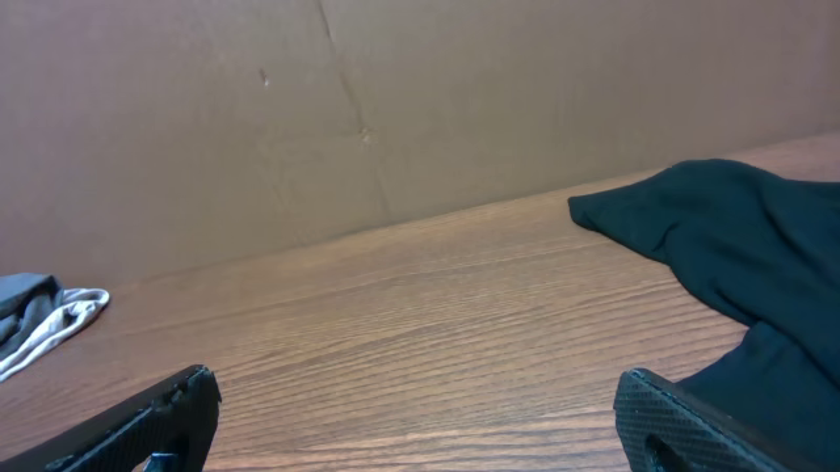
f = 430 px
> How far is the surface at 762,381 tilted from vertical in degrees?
85
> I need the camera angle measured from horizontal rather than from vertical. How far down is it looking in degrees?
25
